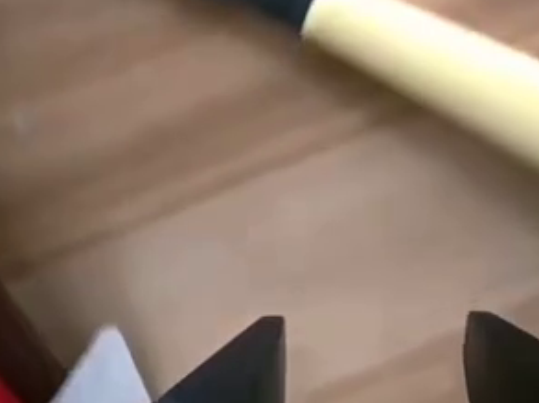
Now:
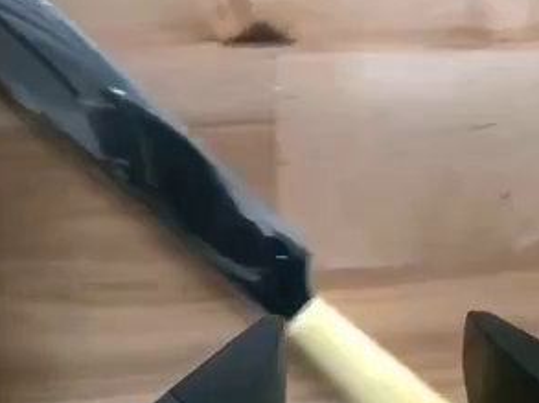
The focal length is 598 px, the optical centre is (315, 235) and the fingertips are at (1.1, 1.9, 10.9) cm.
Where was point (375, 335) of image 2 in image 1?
[437, 7]
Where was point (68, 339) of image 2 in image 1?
[60, 140]
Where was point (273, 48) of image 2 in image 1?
out of view
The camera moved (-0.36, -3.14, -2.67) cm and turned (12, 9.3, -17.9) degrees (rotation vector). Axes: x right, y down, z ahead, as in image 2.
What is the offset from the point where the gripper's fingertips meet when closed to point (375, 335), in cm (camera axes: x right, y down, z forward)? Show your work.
In image 1: (437, 7)
Lens distortion: small
Without the rotation = (437, 7) rotated by (-12, -9.3, 17.9) degrees = (377, 174)
Shift in y = 174 - 335 = -161 px
Pixels from centre = 174 - 235 = -61 px
Depth = (focal length * move down - pixels from centre * move ahead) / shift = (598 * (-3.14) - (-61) * (-2.67)) / (-161) = (-1877.72 - 162.87) / (-161) = -2040.59 / (-161) = 12.7 cm
Right of the camera = (x - centre x) * depth / focal length = (375 - 315) * 12.7 / 598 = 1.3 cm
Down from the camera = (y - centre y) * depth / focal length = (335 - 235) * 12.7 / 598 = 2.1 cm
Offset = (right, down, depth) - fingertips = (1.3, 2.1, 12.7) - (1.1, 1.9, 10.9) = (0.2, 0.2, 1.8) cm
Between the fingers? no
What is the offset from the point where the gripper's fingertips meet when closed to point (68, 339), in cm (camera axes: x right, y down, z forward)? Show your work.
In image 1: (60, 140)
Lens distortion: small
Without the rotation = (60, 140) rotated by (-12, -9.3, 17.9) degrees = (-29, 168)
Shift in y = 168 - 339 = -171 px
Pixels from centre = 168 - 235 = -67 px
Depth = (focal length * move down - pixels from centre * move ahead) / shift = (598 * (-3.14) - (-67) * (-2.67)) / (-171) = (-1877.72 - 178.89) / (-171) = -2056.61 / (-171) = 12.0 cm
Right of the camera = (x - centre x) * depth / focal length = (68 - 315) * 12.0 / 598 = -5.0 cm
Down from the camera = (y - centre y) * depth / focal length = (339 - 235) * 12.0 / 598 = 2.1 cm
Offset = (right, down, depth) - fingertips = (-5.0, 2.1, 12.0) - (1.1, 1.9, 10.9) = (-6.1, 0.2, 1.1) cm
Between the fingers? no
